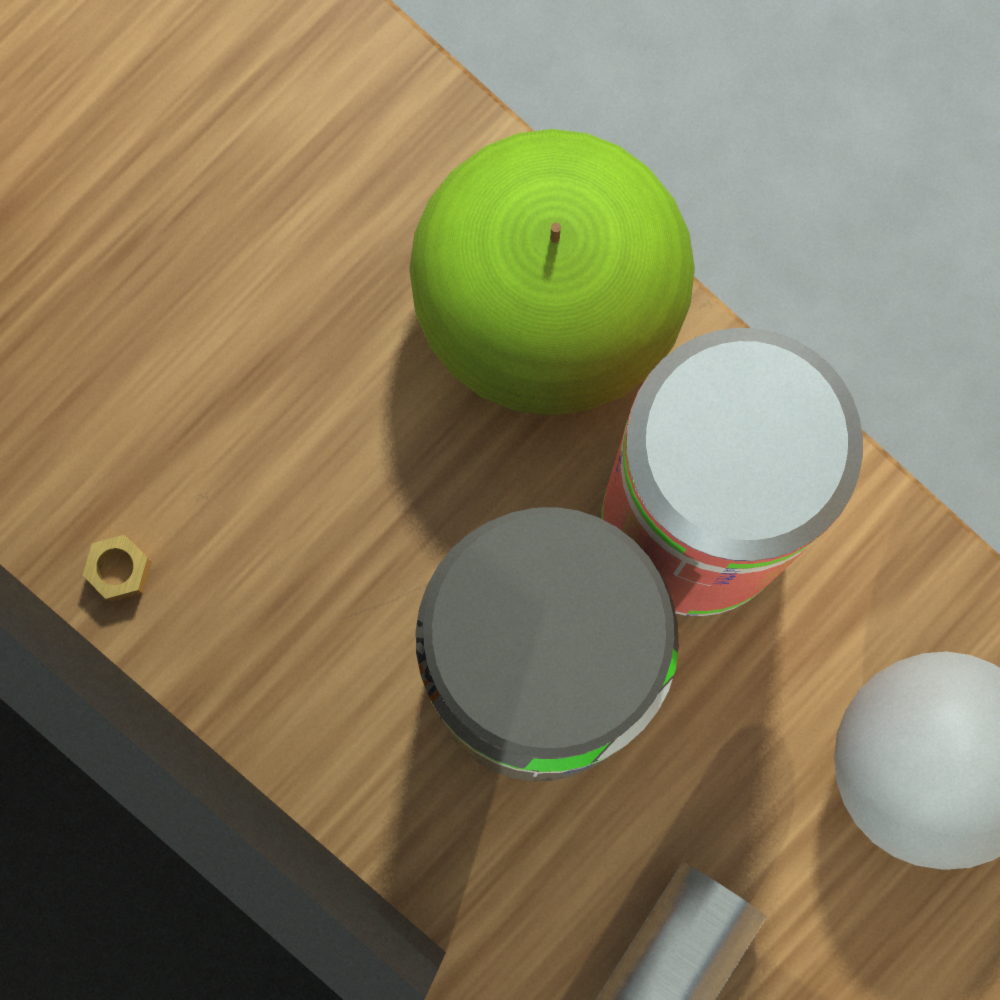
farthest of the nut @ <99, 558> and the can @ <734, 464>: the nut
viewer distance to the jar @ <546, 642>: 49.0 cm
the ball @ <925, 760> distance from lens: 55.7 cm
point <561, 849> depth (from camera): 60.8 cm
